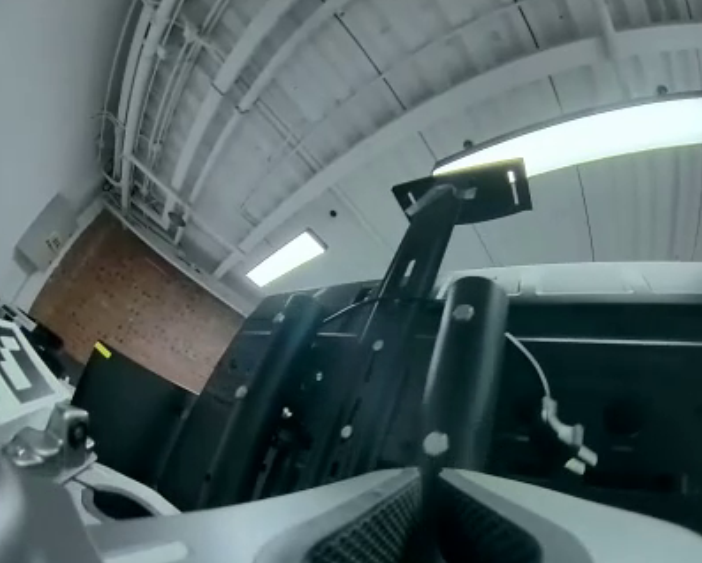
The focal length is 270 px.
Comparing point 552,135 with point 377,404, the nearer to the camera is point 377,404.
Of point 236,123 and point 227,323, the one in front from the camera's view is point 236,123.
Point 331,254 sits deeper in the scene than point 301,408, by 224 centimetres.
Point 276,337 sits 30 centimetres from the camera.
